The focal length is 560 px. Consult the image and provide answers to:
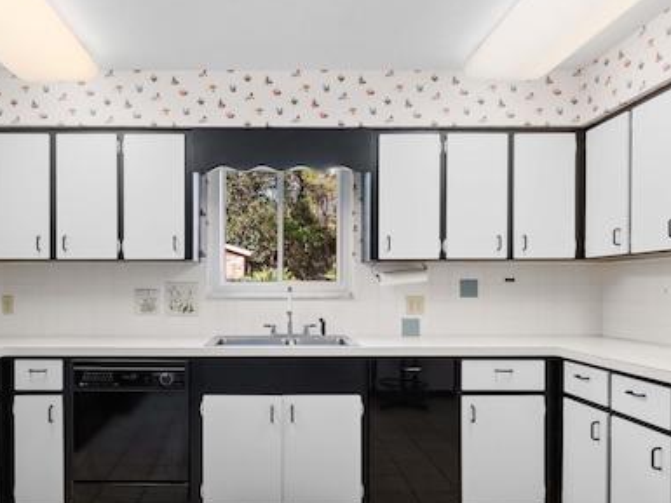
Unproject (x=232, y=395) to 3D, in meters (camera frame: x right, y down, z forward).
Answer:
(-0.53, 0.75, 2.80)

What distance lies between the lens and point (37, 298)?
3.27 meters

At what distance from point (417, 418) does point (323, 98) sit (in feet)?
6.29

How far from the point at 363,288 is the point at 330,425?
986 millimetres

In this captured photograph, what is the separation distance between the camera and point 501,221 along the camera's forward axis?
335cm

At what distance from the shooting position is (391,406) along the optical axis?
290cm

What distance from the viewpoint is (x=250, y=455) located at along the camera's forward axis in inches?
110

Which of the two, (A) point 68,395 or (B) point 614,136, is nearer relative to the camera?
(A) point 68,395

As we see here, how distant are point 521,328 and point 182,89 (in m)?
2.53

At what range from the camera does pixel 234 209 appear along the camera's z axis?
363 centimetres

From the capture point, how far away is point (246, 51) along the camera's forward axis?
313 centimetres

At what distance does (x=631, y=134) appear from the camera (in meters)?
3.03

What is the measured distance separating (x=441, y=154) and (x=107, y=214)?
1.94m

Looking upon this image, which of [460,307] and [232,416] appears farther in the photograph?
[460,307]

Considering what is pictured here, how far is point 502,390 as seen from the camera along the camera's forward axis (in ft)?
9.69

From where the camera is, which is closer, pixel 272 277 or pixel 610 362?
pixel 610 362

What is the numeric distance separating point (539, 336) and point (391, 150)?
1.47 metres

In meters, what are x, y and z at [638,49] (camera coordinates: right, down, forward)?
(1.49, -1.00, 3.10)

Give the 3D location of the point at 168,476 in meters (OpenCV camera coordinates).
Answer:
(-0.86, 1.16, 2.74)

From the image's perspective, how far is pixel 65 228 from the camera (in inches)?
120

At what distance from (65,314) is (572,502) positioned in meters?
2.99
